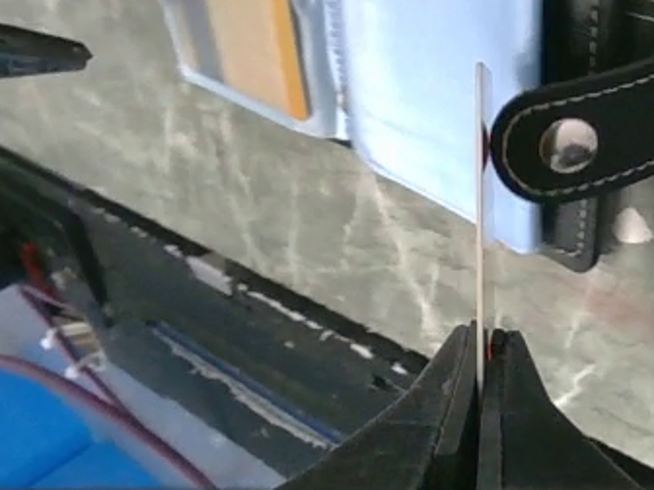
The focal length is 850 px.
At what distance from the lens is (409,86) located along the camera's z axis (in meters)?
0.19

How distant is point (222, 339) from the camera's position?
396 mm

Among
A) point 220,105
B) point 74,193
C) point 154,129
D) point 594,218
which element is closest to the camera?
point 594,218

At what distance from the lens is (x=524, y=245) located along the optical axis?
0.594 feet

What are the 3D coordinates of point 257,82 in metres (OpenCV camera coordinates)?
(-0.017, -0.044, 0.238)

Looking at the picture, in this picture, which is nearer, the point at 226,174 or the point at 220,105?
the point at 220,105

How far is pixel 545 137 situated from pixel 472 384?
0.04 metres

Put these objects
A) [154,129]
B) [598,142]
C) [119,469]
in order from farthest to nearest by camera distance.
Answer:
[119,469]
[154,129]
[598,142]

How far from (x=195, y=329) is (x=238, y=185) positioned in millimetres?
129

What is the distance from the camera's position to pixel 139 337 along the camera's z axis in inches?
18.35

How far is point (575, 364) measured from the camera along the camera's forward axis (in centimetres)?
21.0

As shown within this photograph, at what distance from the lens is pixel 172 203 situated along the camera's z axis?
359 mm

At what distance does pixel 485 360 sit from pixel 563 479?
4.3cm

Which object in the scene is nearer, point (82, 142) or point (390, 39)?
point (390, 39)

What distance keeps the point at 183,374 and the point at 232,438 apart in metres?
0.04

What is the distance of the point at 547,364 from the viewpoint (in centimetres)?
21.9

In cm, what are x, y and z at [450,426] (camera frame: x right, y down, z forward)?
(1.4, 2.0, 9.5)

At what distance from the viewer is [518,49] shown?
15.3 centimetres

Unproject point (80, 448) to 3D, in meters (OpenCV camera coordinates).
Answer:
(-0.176, 0.150, 0.681)

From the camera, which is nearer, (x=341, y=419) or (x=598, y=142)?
(x=598, y=142)

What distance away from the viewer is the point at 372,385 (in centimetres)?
30.6

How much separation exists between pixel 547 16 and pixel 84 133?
0.28 m

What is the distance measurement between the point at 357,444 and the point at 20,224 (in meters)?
0.44
